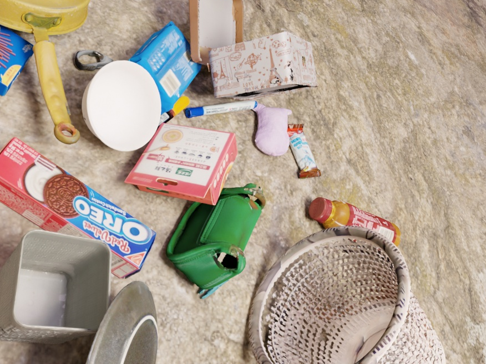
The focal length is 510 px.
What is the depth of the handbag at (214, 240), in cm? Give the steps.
Edge pixels: (252, 184), (200, 290)
Actual size ≈ 15.6 cm
Apparent size = sqrt((252 - 200)^2 + (290 - 184)^2) = 118 px
Distance from the camera = focal length * actual size / apparent size = 510 * 15.6 / 118 = 67.4 cm
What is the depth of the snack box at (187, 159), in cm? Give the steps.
Edge pixels: (125, 182), (234, 135)
Actual size ≈ 16.2 cm
Apparent size = sqrt((234 - 125)^2 + (182 - 135)^2) = 119 px
Distance from the camera = focal length * actual size / apparent size = 510 * 16.2 / 119 = 69.4 cm
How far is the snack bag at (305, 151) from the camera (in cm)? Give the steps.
Edge pixels: (294, 124), (310, 177)
Actual size ≈ 10.0 cm
Apparent size = sqrt((310 - 294)^2 + (177 - 124)^2) = 55 px
Distance from the camera = focal length * actual size / apparent size = 510 * 10.0 / 55 = 92.7 cm
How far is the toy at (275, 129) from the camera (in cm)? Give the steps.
Edge pixels: (273, 107), (273, 156)
Actual size ≈ 8.4 cm
Apparent size = 156 - 107 = 49 px
Distance from the camera = focal length * actual size / apparent size = 510 * 8.4 / 49 = 87.4 cm
